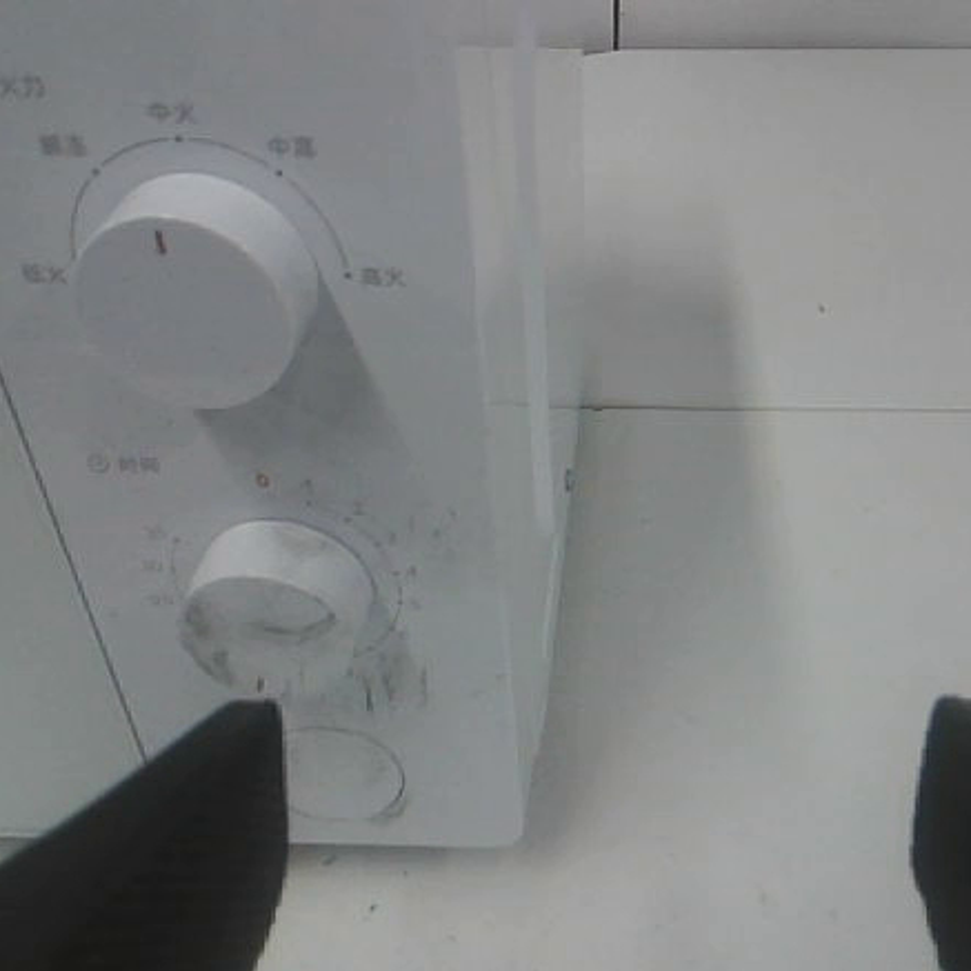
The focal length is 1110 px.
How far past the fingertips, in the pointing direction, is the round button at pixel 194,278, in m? 0.081
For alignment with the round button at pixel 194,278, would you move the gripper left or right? left
